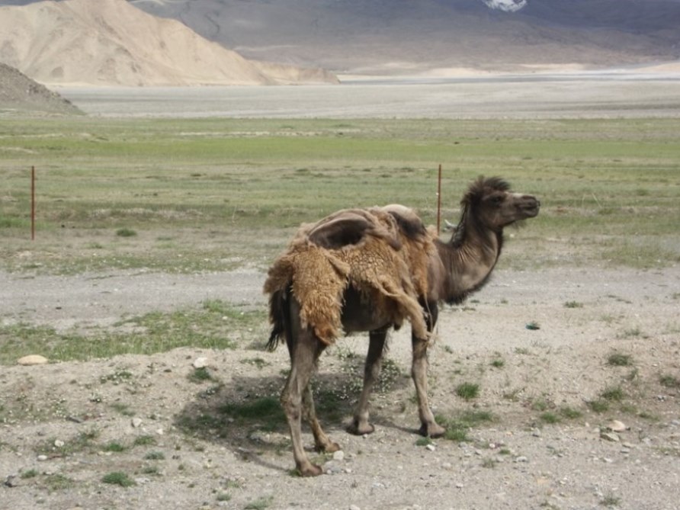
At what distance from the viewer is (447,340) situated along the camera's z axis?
12944 mm

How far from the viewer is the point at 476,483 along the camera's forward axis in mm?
9021

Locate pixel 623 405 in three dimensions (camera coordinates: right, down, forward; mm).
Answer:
(2589, 1376, 10952)

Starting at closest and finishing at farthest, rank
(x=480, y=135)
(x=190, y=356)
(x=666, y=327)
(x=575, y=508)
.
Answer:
(x=575, y=508), (x=190, y=356), (x=666, y=327), (x=480, y=135)

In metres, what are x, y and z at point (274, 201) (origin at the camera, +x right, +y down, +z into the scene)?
(-1.54, -1.24, 27.98)

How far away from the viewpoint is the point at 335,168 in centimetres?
3803

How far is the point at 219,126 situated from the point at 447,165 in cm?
2739

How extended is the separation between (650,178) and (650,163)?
5.49 m

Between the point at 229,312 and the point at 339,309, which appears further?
the point at 229,312

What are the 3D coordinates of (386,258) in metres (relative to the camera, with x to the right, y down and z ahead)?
(0.39, 0.03, 9.87)

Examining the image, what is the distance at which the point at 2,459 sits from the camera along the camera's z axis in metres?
9.34

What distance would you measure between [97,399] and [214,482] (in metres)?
1.82

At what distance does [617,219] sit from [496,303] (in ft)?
34.6

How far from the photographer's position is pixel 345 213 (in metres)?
9.98

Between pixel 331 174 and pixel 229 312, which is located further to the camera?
pixel 331 174

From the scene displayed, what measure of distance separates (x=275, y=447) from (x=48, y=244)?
12334mm

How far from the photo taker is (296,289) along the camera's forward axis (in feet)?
31.2

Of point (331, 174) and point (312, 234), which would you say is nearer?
point (312, 234)

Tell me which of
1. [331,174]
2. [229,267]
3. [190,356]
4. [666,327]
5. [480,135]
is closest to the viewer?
[190,356]

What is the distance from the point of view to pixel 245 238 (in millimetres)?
22147

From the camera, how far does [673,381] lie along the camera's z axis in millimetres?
11322

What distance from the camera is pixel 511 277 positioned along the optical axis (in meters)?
17.9

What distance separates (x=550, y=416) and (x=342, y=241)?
2504mm
